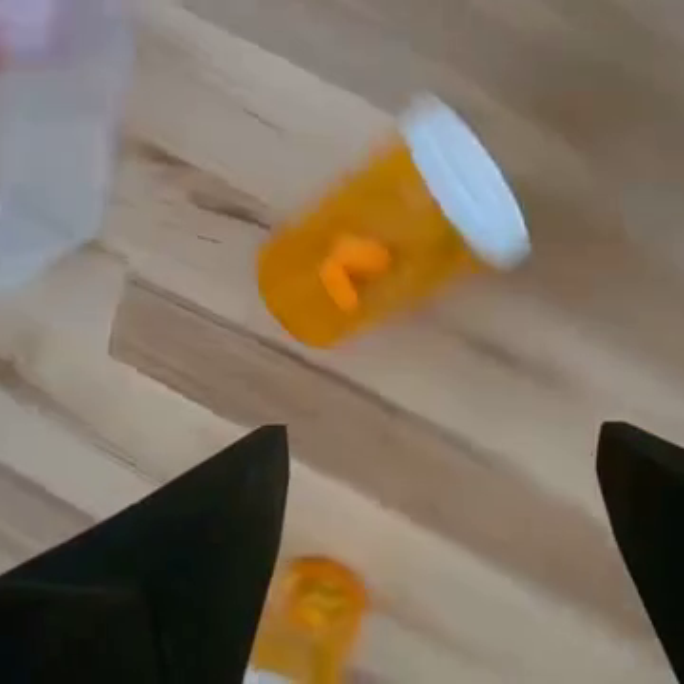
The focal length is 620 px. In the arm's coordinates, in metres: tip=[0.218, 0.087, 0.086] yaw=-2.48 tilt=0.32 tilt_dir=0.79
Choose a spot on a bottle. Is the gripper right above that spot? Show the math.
Bottle: pixel (314, 610)
Going straight down, the gripper lands at: (523, 290)
Offset right in the picture ≈ -0.072 m
Offset up in the picture ≈ -0.143 m
Picture right, in the arm's axes = (cos(yaw), sin(yaw)) = (cos(-2.48), sin(-2.48)) = (-0.789, -0.614)
Picture up, in the arm's axes = (-sin(yaw), cos(yaw)) = (0.614, -0.789)
Move = offset right × picture right + offset up × picture up = -0.072 × (-0.789, -0.614) + (-0.143) × (0.614, -0.789) = (-0.031, 0.157) m
Goal = tip + move = (0.218, 0.087) + (-0.031, 0.157) = (0.187, 0.244) m
Length of the move = √((-0.031)² + 0.157²) = 0.160 m
Lined up (within 0.02 m)? 0.160 ≥ 0.02, so no
